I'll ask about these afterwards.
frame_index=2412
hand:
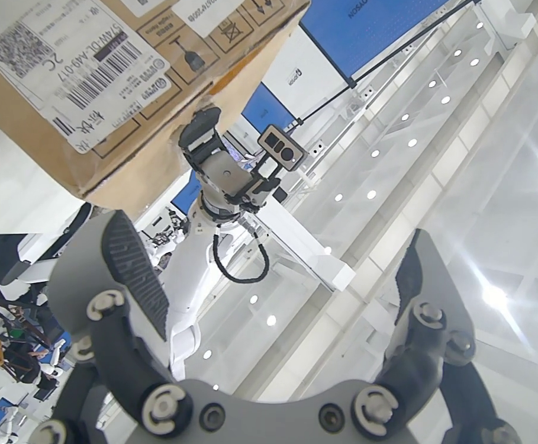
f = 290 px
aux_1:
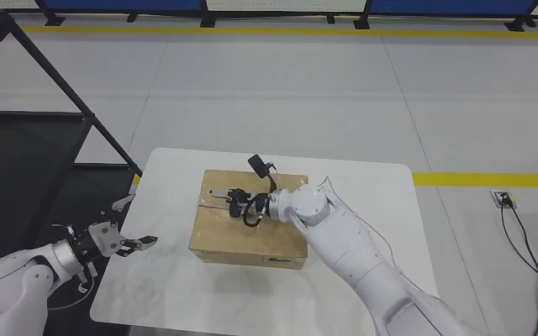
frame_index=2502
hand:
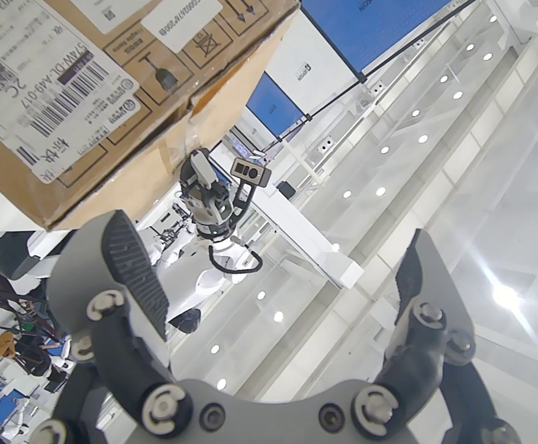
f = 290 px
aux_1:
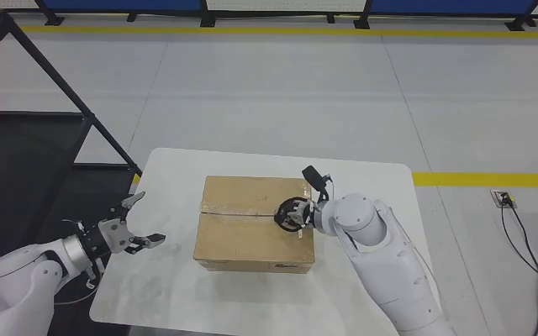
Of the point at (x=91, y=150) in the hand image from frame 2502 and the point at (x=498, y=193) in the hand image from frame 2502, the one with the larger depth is the point at (x=498, y=193) in the hand image from frame 2502.
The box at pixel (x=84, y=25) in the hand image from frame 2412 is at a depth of 174mm.
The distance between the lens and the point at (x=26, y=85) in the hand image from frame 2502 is 149mm.
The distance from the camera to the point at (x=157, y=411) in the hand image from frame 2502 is 62mm.
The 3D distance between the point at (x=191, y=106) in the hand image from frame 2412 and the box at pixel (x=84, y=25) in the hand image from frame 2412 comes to 81mm.
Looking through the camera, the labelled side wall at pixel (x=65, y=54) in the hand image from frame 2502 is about 155mm away.
